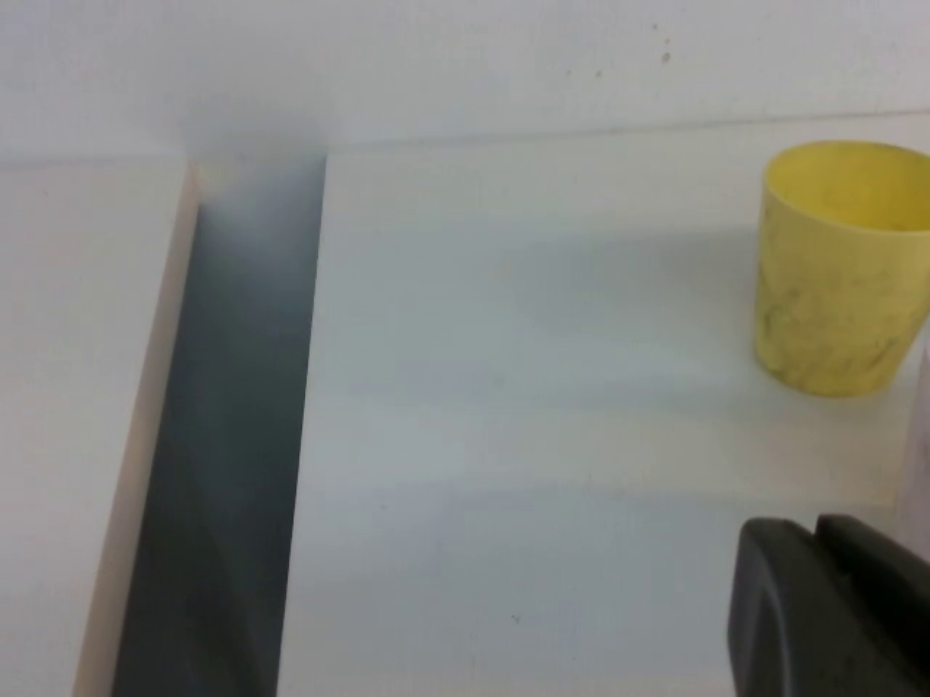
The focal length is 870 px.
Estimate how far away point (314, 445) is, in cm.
37.1
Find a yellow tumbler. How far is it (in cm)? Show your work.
Pixel: (866, 311)
Edges: (837, 396), (851, 140)
Size in pixels = √((851 - 837)² + (396 - 140)²) = 256 px
Real size ≈ 10.7 cm
Depth = focal length × real size / size in pixels = 870 × 10.7 / 256 = 36.4 cm
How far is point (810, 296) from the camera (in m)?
0.347
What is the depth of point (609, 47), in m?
0.558
